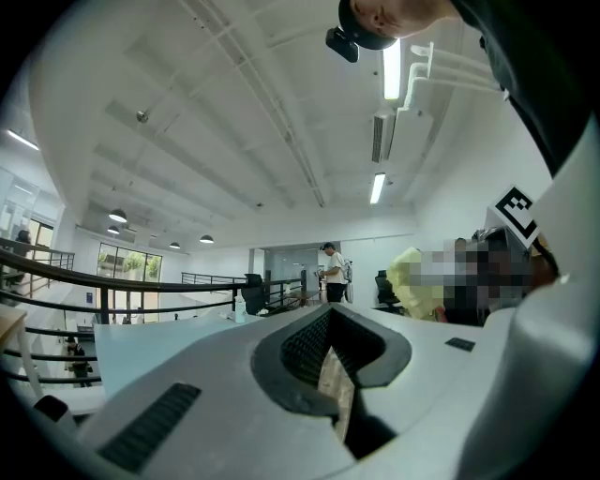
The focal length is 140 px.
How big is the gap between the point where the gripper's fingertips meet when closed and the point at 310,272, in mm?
5557

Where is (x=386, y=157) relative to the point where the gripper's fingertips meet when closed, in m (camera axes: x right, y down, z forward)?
(1.462, -1.298, 1.775)

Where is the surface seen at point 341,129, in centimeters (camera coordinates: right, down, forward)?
(83.4, -191.3, 215.2)

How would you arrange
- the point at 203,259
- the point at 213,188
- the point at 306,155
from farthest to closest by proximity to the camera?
the point at 203,259, the point at 213,188, the point at 306,155

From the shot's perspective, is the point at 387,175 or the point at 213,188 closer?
the point at 387,175

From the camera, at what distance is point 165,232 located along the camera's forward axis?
211.26 inches

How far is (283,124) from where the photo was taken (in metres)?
2.053

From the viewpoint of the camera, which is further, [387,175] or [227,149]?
[387,175]

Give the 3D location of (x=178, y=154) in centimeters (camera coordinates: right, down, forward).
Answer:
(-282.8, -194.6, 252.9)

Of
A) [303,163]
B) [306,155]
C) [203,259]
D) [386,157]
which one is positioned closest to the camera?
[386,157]

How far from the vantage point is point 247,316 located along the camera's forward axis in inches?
46.18

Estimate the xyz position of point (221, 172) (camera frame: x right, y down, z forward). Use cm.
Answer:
(-209.4, -174.7, 353.2)

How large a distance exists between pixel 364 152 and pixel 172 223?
7616mm

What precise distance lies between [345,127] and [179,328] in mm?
3349

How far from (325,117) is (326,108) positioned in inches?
7.10

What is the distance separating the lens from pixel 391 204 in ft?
13.327

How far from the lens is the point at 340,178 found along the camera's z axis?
140.48 inches

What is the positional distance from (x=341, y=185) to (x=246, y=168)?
269.9 cm

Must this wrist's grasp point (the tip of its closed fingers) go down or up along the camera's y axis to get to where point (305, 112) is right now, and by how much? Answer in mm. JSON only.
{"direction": "up", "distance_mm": 2079}

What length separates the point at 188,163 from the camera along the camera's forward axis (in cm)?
284.5

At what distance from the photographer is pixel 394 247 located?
3758mm

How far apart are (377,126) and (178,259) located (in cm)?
907.9

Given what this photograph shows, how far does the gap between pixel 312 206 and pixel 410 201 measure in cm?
336.8

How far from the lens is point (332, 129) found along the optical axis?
2178mm

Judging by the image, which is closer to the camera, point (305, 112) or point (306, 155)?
point (305, 112)

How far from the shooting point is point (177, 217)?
15.985ft

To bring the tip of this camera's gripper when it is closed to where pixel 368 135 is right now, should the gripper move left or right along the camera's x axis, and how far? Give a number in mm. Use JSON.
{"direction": "right", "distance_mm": 1362}
